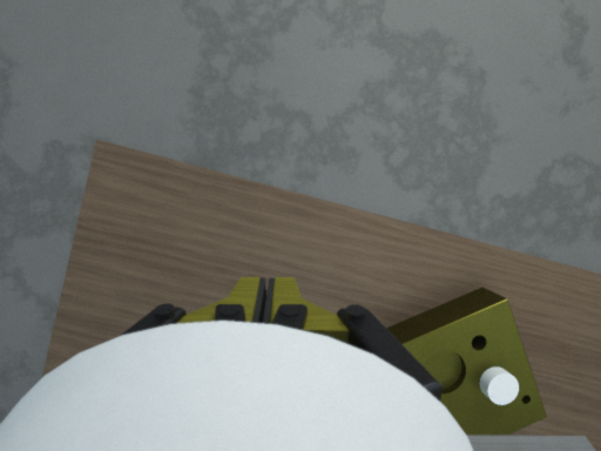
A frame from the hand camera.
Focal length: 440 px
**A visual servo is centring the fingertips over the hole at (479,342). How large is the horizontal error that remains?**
About 13.1 cm

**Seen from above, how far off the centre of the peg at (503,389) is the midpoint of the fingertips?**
About 15.1 cm

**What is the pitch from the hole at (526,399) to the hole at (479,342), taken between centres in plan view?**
About 4.6 cm

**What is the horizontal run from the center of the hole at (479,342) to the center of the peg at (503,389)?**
About 2.6 cm

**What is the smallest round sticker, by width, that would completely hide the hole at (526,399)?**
About 0.5 cm

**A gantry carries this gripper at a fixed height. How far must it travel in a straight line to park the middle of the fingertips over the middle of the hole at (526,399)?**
About 17.4 cm

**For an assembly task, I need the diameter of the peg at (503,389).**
About 1.8 cm

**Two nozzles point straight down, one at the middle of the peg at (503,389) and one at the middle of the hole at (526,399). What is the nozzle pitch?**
About 2.3 cm

